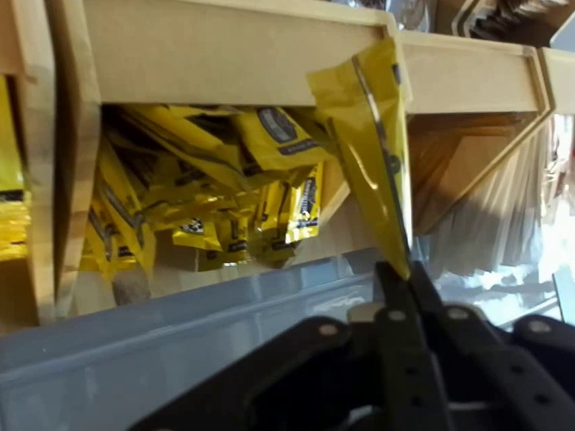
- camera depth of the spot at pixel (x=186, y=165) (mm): 210
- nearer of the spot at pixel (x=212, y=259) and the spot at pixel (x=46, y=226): spot at pixel (x=46, y=226)
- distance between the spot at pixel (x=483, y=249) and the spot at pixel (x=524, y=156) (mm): 89
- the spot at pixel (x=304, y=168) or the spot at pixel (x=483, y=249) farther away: spot at pixel (x=483, y=249)
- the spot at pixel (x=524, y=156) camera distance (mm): 405
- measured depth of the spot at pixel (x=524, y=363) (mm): 96
